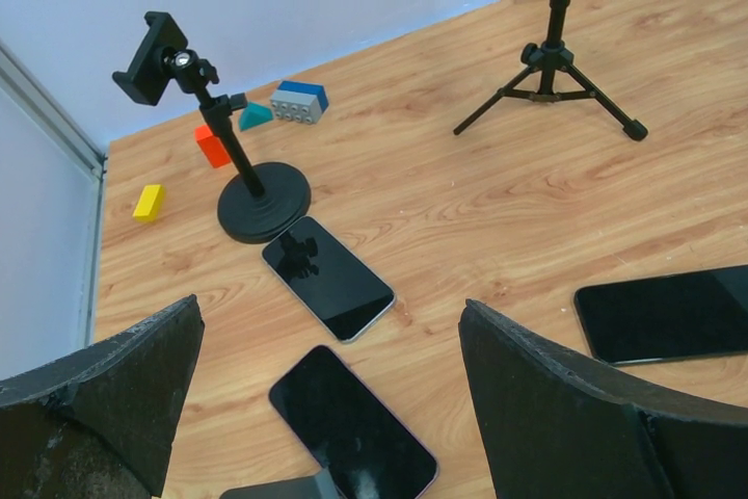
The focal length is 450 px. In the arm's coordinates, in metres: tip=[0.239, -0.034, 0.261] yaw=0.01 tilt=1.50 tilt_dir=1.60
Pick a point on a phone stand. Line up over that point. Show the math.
Phone stand: pixel (266, 194)
Spot straight below the gripper: (410, 453)
Offset right in the picture ~ -0.136 m
Offset up in the picture ~ 0.279 m
Picture right, in the arm's axes = (cos(yaw), sin(yaw)) = (cos(0.01), sin(0.01)) = (1.000, 0.010)
Picture up, in the arm's axes = (-sin(yaw), cos(yaw)) = (-0.010, 1.000)
Move = offset right * picture right + offset up * picture up = -0.136 * (1.000, 0.010) + 0.279 * (-0.010, 1.000) = (-0.139, 0.278) m
Goal = tip + move = (0.239, -0.034) + (-0.139, 0.278) = (0.100, 0.244) m
Length of the move = sqrt((-0.139)**2 + 0.278**2) = 0.311 m
Already lined up (within 0.02 m)? 0.311 >= 0.02, so no
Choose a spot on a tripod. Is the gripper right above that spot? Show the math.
Tripod: pixel (548, 57)
Spot straight below the gripper: (410, 453)
Offset right in the picture ~ 0.183 m
Offset up in the picture ~ 0.356 m
Picture right, in the arm's axes = (cos(yaw), sin(yaw)) = (cos(0.01), sin(0.01)) = (1.000, 0.010)
Picture up, in the arm's axes = (-sin(yaw), cos(yaw)) = (-0.010, 1.000)
Move = offset right * picture right + offset up * picture up = 0.183 * (1.000, 0.010) + 0.356 * (-0.010, 1.000) = (0.179, 0.358) m
Goal = tip + move = (0.239, -0.034) + (0.179, 0.358) = (0.418, 0.324) m
Length of the move = sqrt(0.179**2 + 0.358**2) = 0.400 m
Lined up (within 0.02 m)? 0.400 >= 0.02, so no
